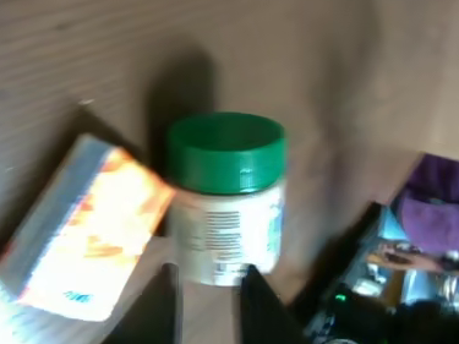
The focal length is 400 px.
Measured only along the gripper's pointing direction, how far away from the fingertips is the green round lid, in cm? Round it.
11 cm
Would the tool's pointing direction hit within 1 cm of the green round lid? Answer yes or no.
no
